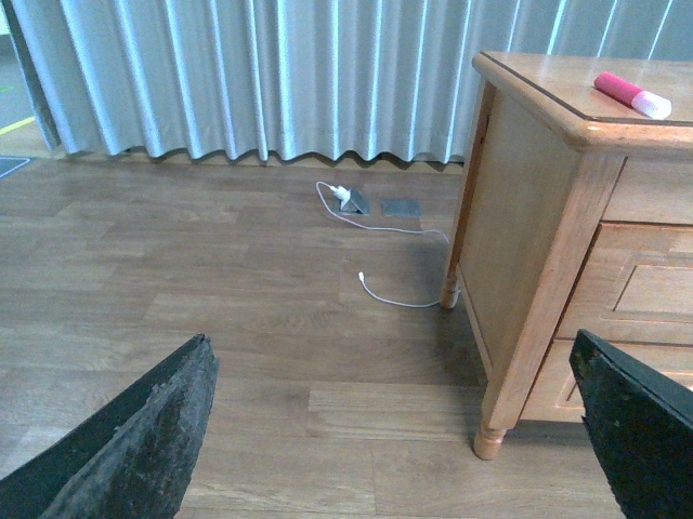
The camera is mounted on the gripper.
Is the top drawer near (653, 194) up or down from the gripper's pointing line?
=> down
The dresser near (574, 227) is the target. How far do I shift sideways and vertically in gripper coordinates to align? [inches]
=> 8.3 right, then 4.1 down
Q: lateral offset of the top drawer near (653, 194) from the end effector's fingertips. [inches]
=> 10.7 right
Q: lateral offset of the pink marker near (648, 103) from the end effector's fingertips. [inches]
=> 9.8 right
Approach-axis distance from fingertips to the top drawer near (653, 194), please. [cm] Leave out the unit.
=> 29.4
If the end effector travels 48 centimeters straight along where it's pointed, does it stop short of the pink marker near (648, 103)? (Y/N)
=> N
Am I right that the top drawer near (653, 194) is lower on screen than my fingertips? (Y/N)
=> N
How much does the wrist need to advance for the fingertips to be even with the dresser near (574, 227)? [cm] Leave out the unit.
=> 29.8
